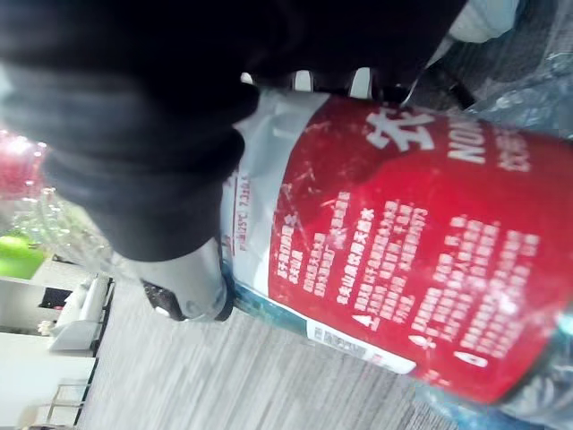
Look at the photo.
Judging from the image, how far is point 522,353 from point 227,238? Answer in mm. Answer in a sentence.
They're about 87 millimeters apart.

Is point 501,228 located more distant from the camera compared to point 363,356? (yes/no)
no

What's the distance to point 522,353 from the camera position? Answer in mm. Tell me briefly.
71 millimeters, roughly.

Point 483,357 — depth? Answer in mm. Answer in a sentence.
The depth is 73 millimeters.

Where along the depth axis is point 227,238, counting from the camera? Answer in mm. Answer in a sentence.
The camera is 83 millimeters from point 227,238.

